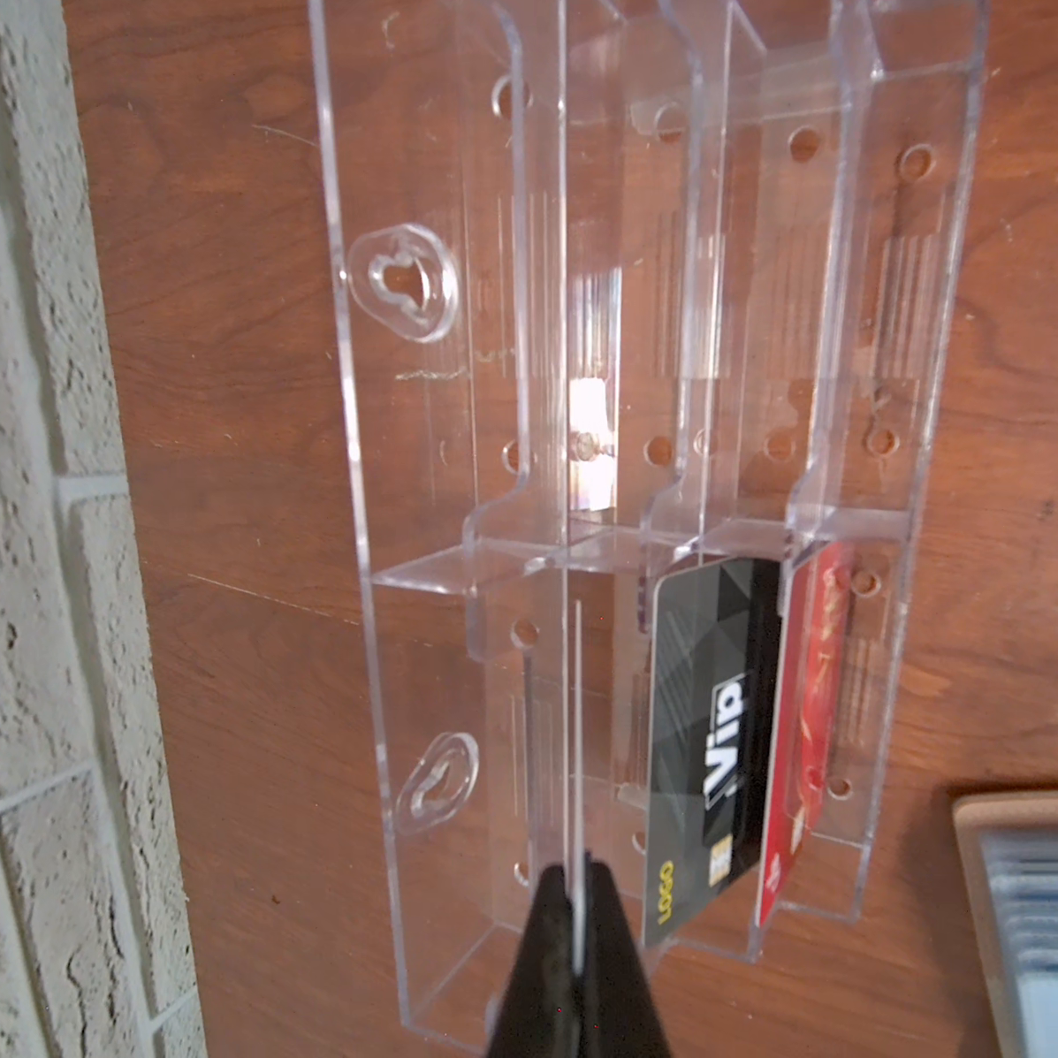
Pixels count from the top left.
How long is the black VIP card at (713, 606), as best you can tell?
Along its longest axis, the black VIP card at (713, 606) measures 8.0 centimetres.

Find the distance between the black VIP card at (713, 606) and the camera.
The z-distance from the camera to the black VIP card at (713, 606) is 13.0 centimetres.

